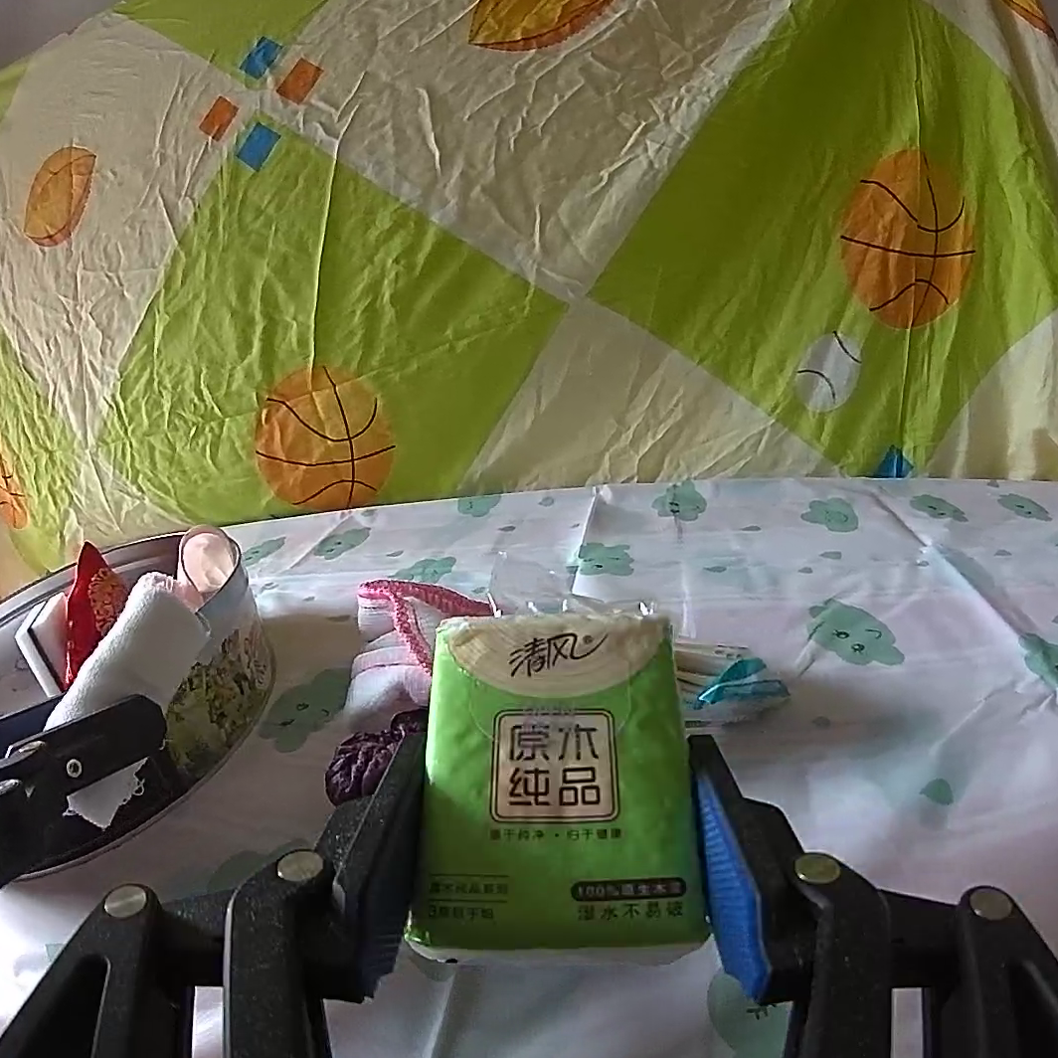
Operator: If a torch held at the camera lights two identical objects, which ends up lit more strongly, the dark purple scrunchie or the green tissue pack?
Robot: The green tissue pack.
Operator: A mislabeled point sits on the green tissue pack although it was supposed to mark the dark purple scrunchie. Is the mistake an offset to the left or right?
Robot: Right.
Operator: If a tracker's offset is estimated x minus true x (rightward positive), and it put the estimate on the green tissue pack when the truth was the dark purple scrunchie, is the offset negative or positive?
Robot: Positive.
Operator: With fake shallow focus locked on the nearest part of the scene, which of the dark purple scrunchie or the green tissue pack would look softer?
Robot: The dark purple scrunchie.
